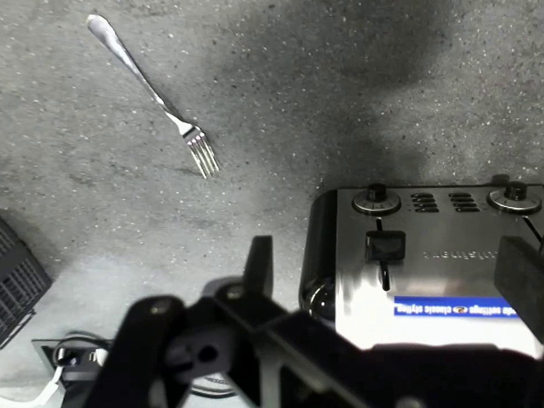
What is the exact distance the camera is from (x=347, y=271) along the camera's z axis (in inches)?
13.21

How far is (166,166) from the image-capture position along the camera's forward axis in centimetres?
49.4

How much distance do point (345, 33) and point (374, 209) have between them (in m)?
0.171

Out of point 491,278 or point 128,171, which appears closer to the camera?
point 491,278

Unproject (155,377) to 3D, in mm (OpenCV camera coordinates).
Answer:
(-23, 35, 86)

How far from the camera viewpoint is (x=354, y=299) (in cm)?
32.4

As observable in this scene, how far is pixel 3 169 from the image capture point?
20.97 inches

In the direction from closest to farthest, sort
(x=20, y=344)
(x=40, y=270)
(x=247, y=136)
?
(x=247, y=136) < (x=40, y=270) < (x=20, y=344)

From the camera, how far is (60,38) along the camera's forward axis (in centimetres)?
44.0

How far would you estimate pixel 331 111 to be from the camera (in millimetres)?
432

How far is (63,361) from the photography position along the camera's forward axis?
71.2cm

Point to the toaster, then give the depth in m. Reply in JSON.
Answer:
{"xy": [449, 228], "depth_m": 0.385}

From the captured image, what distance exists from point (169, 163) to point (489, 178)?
1.200 feet

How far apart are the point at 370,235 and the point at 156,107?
270mm

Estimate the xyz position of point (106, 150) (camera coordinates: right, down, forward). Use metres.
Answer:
(-0.189, -0.062, 0.496)

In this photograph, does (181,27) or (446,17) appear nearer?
(446,17)

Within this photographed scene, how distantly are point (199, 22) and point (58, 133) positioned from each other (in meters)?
0.215

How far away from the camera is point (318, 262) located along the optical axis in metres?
0.360
